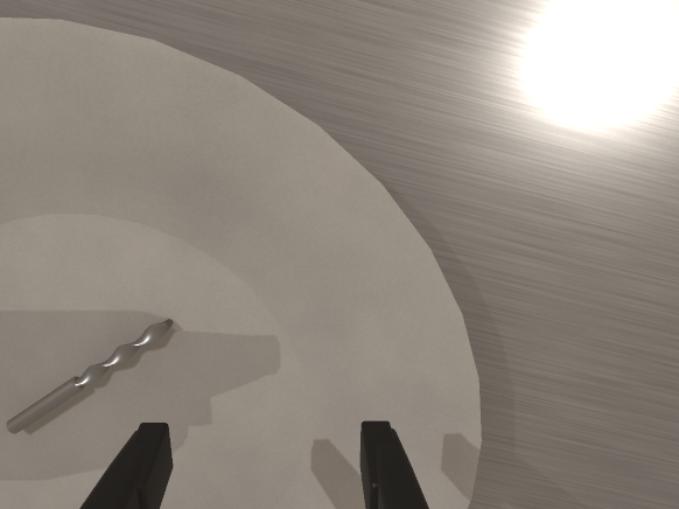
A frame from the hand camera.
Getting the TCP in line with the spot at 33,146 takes 63 millimetres left and 61 millimetres up.
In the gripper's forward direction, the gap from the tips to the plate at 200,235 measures 50 millimetres.
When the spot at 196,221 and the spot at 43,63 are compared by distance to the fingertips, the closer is the spot at 196,221.
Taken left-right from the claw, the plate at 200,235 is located 21 millimetres left.
